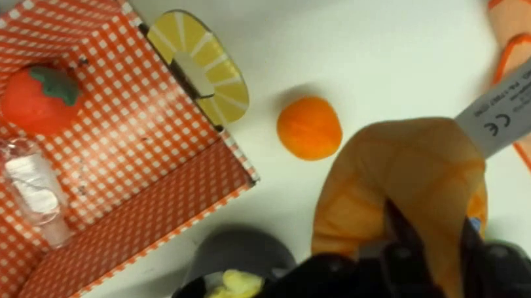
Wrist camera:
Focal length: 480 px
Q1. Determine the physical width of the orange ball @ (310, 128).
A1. 2 inches.

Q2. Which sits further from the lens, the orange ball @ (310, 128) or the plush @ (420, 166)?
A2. The orange ball.

